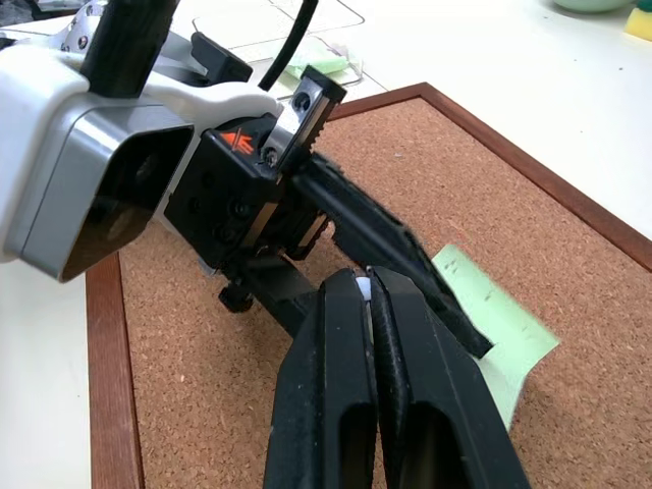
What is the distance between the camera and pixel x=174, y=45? Maybe 160 millimeters.
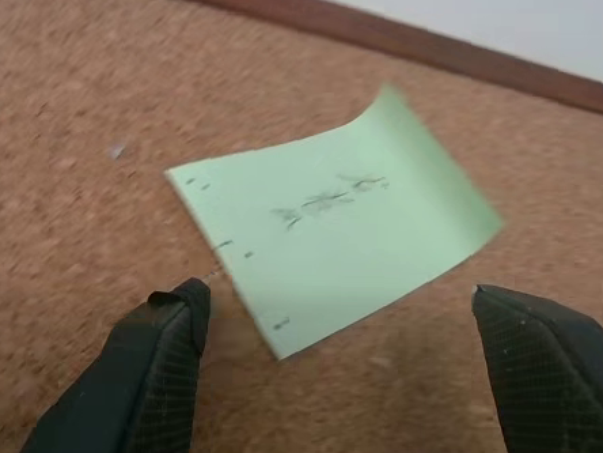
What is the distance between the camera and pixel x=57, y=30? Maybe 140 millimeters.
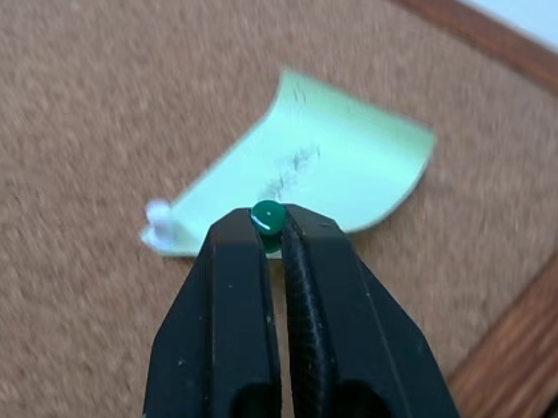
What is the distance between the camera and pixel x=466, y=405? Maybe 124 millimeters.
